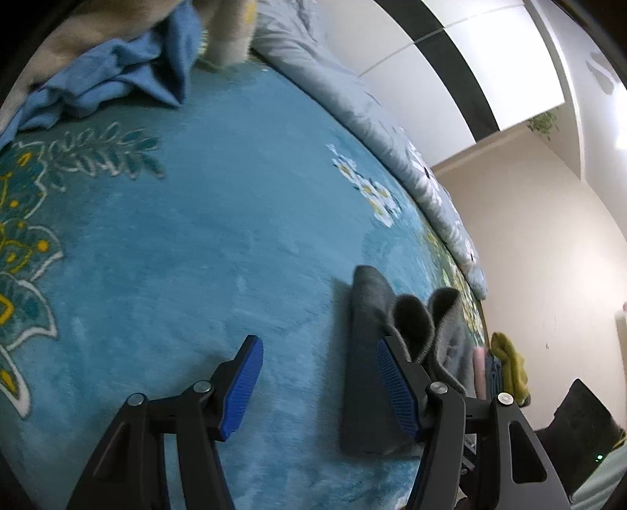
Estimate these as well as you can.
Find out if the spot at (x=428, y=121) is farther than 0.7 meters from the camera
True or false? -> true
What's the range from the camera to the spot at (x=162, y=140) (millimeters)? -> about 143 millimeters
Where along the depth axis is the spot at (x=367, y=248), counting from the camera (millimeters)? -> about 331 millimeters
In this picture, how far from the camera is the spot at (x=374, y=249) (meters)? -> about 0.342 meters
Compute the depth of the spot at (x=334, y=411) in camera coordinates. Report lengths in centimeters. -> about 17.4 centimeters
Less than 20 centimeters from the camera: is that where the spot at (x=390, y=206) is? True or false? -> false
